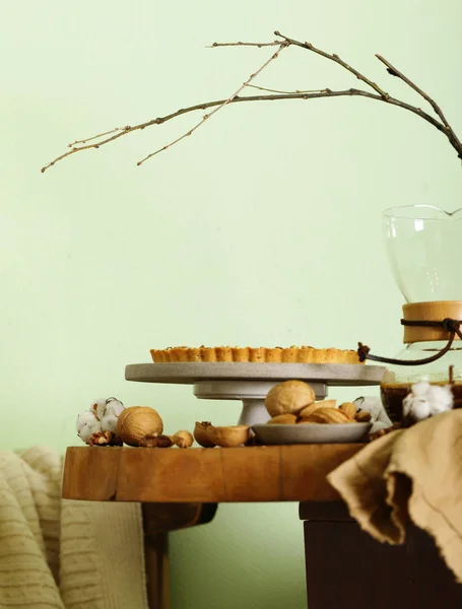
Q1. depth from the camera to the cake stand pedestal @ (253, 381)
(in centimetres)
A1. Maybe 131.3 cm.

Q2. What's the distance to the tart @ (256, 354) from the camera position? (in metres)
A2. I'd say 1.339 m.

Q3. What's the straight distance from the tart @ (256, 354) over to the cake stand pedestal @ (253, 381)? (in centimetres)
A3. Best guess: 3.6 cm.

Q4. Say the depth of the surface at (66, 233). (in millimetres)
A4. It's about 1759 mm away.

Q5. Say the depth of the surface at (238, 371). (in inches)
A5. I'd estimate 50.5 in.

